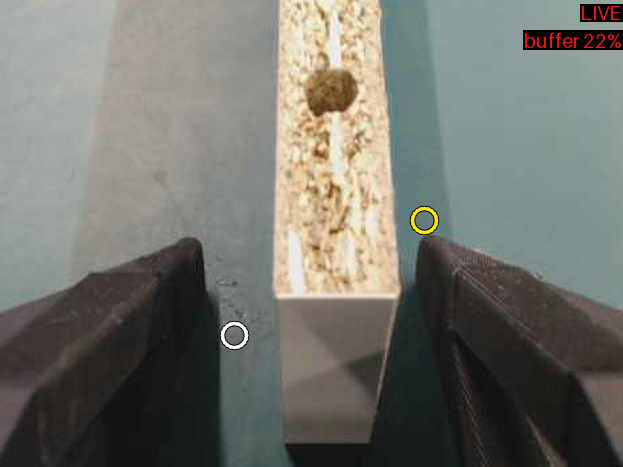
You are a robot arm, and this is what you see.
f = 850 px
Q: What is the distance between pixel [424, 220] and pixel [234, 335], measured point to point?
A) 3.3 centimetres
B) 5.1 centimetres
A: B
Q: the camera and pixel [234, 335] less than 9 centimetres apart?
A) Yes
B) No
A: B
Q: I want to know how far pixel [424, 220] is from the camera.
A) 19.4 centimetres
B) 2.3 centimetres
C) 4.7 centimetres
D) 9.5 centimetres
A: A
